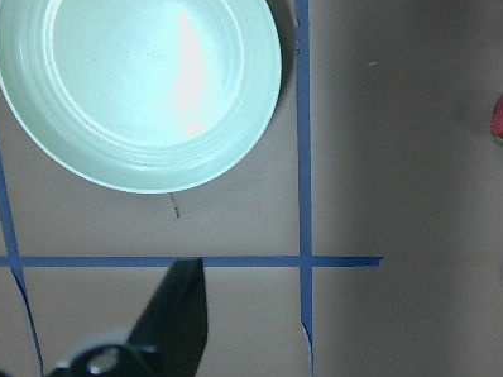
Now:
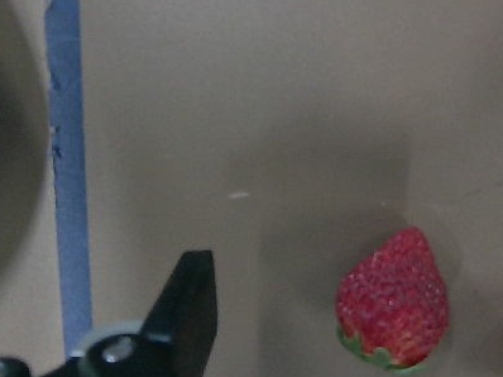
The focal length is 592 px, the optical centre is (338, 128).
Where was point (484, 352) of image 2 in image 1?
[479, 124]
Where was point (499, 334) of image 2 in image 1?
[484, 115]
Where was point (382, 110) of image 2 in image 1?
[428, 21]
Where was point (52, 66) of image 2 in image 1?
[298, 16]
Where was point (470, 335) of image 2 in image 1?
[472, 117]
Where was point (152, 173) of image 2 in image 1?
[337, 57]
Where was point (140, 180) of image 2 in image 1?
[332, 60]
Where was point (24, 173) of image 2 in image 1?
[285, 62]
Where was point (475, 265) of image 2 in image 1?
[471, 84]
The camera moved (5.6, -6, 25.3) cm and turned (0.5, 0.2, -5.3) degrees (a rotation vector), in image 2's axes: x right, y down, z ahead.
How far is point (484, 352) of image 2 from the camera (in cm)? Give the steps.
Same point in image 1: (479, 124)
Lens distortion: small
With the camera's turn undone = (479, 124) rotated by (-0.5, -0.2, 5.3) degrees = (476, 142)
Shift in y = 142 - 352 = -210 px
Pixels from centre = 142 - 128 = 14 px
Depth = (focal length × move down - pixels from centre × move ahead) / shift = (592 × (-6) - 14 × 25.3) / (-210) = (-3552 - 354.2) / (-210) = -3906.2 / (-210) = 18.6 cm
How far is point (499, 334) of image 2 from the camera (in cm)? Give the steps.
Same point in image 1: (484, 115)
Lens distortion: small
With the camera's turn undone = (484, 115) rotated by (-0.5, -0.2, 5.3) degrees = (482, 134)
Shift in y = 134 - 334 = -200 px
Pixels from centre = 134 - 128 = 6 px
Depth = (focal length × move down - pixels from centre × move ahead) / shift = (592 × (-6) - 6 × 25.3) / (-200) = (-3552 - 151.8) / (-200) = -3703.8 / (-200) = 18.5 cm
